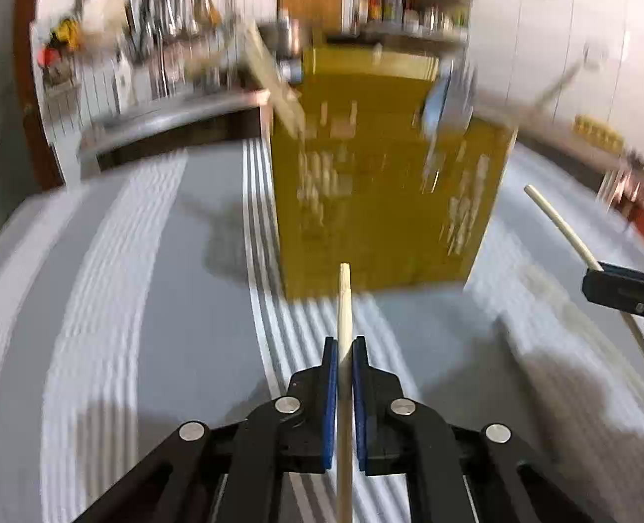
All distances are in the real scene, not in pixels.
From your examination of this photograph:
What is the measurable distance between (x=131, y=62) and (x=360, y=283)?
137.8 centimetres

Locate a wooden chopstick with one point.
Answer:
(344, 403)

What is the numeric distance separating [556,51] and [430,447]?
6.616 feet

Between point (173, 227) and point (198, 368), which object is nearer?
point (198, 368)

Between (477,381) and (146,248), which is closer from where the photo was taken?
(477,381)

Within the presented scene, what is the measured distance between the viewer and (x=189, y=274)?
0.245 m

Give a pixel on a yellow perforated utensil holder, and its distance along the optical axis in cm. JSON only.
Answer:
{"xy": [384, 194], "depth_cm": 17.7}

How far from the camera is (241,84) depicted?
1124 millimetres

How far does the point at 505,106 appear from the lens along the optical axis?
1.112m

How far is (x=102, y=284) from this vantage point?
23.2cm

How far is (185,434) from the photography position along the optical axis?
2.43 inches

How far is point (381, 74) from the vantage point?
193 millimetres

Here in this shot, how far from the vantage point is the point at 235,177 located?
38.1 centimetres

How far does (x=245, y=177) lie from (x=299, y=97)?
201 millimetres

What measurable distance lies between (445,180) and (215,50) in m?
1.448

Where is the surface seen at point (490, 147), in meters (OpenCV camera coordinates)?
(0.104, -0.073, 0.163)

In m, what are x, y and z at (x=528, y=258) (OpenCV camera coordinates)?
(0.212, -0.005, 0.264)

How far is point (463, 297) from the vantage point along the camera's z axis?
0.227m

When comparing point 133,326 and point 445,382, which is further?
point 133,326
